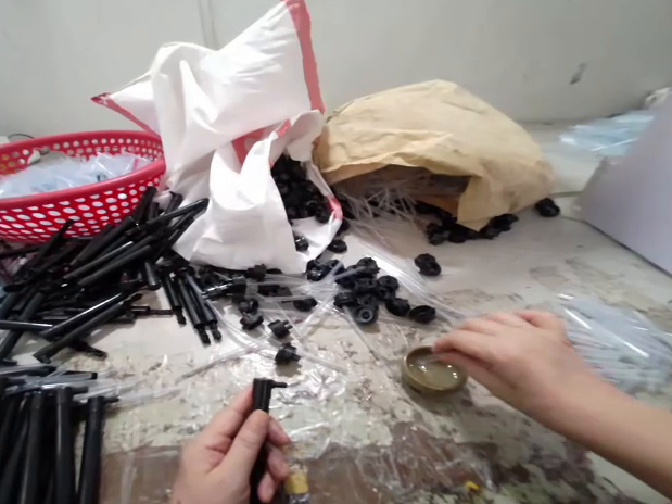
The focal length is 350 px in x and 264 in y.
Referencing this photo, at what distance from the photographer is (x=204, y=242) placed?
20.36 inches

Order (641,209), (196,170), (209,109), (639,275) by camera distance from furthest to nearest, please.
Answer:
(641,209) → (639,275) → (196,170) → (209,109)

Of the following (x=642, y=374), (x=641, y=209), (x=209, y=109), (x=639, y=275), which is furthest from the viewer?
(x=641, y=209)

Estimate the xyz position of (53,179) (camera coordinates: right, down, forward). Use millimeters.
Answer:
(-657, -227, 690)

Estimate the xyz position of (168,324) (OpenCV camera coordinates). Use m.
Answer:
(-0.232, 0.133, 0.447)

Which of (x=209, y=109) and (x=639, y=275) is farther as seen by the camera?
(x=639, y=275)

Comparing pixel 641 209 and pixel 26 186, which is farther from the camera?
pixel 641 209

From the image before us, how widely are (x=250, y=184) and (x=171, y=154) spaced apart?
0.254 m

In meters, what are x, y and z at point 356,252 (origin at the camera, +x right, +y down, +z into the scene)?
(0.034, -0.001, 0.658)

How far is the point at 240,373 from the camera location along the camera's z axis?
38.5 centimetres

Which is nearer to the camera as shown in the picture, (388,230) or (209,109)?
(209,109)

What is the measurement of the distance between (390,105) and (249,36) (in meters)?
0.451

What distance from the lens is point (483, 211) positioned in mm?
686

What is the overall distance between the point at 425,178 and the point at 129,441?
2.685ft

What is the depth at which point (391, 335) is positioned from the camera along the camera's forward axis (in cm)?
47.3

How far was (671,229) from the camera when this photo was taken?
0.754m

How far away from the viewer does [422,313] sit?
50.2cm

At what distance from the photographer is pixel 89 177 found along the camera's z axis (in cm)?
72.5

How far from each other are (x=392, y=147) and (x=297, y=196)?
221 mm

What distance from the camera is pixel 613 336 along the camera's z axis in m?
0.524

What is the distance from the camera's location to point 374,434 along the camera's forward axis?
0.345 meters

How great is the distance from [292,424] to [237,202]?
0.342m

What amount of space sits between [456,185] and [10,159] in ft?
3.829
